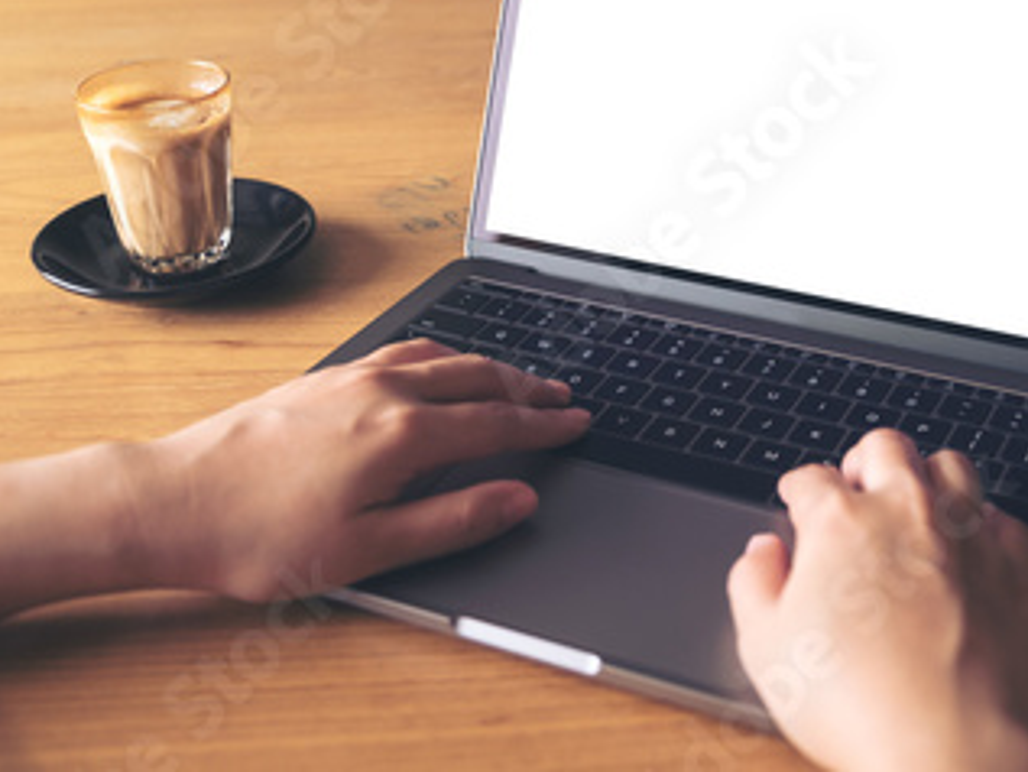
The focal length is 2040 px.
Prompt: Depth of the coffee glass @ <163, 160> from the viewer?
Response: 83.8 centimetres

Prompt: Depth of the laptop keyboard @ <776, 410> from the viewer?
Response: 74.1 centimetres

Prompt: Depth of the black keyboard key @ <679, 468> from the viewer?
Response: 71.2 centimetres

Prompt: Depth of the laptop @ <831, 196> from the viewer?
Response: 80.1 centimetres

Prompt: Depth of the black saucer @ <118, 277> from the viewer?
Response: 84.9 centimetres

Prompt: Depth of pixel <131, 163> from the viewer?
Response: 83.8 centimetres

